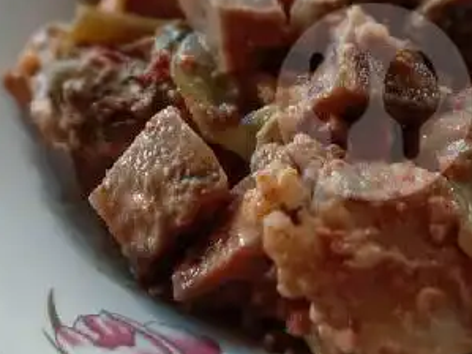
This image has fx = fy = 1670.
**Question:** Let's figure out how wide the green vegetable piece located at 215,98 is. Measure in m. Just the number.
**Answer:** 0.011

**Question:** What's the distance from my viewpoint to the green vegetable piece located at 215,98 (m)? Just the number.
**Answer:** 0.353

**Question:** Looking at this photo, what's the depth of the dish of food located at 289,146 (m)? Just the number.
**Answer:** 0.332

